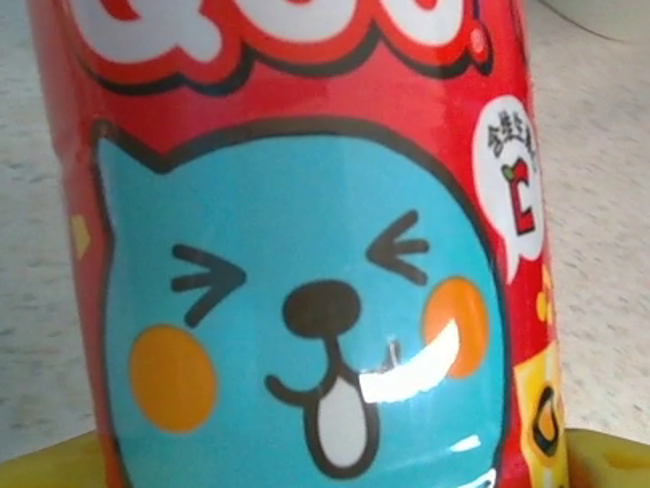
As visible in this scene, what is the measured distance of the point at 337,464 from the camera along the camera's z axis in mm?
53

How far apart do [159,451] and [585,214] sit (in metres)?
0.322

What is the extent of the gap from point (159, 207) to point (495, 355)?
0.033m

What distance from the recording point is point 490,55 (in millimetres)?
59

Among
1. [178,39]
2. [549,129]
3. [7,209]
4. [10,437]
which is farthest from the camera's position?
[549,129]

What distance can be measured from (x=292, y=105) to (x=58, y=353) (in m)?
0.174

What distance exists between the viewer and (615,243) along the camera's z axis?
1.100 feet

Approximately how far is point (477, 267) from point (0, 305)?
0.594 feet

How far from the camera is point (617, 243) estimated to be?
1.103ft

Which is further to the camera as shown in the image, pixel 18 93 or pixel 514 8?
pixel 18 93

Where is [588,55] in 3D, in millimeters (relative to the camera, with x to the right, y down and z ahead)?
(173, -124, 397)

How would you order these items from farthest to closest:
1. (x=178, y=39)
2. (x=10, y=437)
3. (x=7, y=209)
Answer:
(x=7, y=209) → (x=10, y=437) → (x=178, y=39)

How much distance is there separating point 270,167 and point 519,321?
0.028 m

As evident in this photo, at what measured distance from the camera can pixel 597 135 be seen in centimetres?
36.7

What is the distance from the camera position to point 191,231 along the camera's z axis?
5.2 centimetres

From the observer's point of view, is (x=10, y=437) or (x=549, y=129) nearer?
(x=10, y=437)

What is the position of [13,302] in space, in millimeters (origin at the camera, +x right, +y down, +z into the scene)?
(-96, 18, 199)

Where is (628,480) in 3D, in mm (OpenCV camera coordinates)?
(35, 27, 70)

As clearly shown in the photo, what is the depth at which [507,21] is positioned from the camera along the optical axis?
61 mm

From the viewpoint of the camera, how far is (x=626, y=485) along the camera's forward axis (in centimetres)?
6.9

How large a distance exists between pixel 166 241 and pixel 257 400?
0.015 metres

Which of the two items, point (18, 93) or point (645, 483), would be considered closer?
point (645, 483)

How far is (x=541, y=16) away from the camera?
389mm
